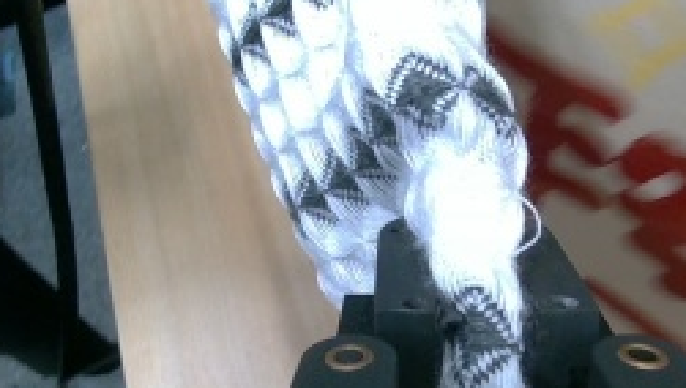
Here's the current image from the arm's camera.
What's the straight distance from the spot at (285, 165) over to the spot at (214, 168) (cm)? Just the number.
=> 18
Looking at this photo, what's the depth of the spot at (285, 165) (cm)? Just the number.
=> 13
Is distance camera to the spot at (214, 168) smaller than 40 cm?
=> yep
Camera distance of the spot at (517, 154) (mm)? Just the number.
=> 86
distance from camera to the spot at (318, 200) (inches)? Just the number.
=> 5
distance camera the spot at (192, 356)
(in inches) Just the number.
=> 10
